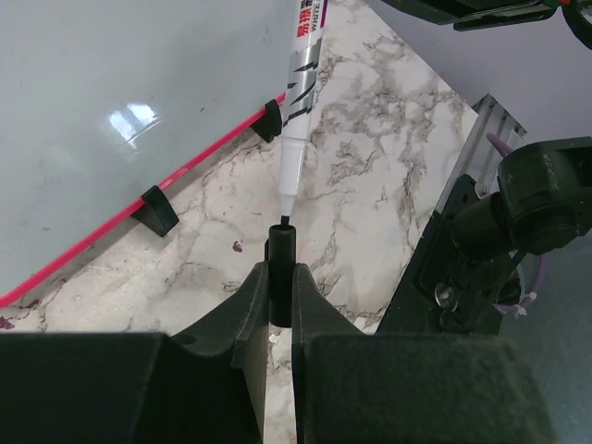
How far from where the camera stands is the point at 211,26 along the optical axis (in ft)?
0.82

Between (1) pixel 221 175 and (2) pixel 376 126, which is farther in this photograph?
(2) pixel 376 126

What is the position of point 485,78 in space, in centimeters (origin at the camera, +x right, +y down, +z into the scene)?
(30.0, -23.9, 57.9)

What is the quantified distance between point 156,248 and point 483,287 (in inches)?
12.60

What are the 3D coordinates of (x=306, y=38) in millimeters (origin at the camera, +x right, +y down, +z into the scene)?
(3, -64, 123)

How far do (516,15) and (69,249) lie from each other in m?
0.25

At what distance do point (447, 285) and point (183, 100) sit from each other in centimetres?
29.9

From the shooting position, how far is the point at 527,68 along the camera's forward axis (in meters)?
0.54

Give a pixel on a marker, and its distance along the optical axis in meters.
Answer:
(301, 74), 0.126 meters

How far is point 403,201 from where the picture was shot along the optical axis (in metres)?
0.41

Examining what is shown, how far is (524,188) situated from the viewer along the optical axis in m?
0.32

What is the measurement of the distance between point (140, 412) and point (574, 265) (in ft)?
2.06

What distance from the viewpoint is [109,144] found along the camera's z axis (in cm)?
21.4

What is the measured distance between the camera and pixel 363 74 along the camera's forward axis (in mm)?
470

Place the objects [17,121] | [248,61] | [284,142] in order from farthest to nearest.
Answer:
[248,61] → [17,121] → [284,142]

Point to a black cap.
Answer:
[280, 242]

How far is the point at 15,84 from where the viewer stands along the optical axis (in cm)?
16.7

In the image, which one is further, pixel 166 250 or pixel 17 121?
pixel 166 250

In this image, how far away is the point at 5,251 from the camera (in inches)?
7.23
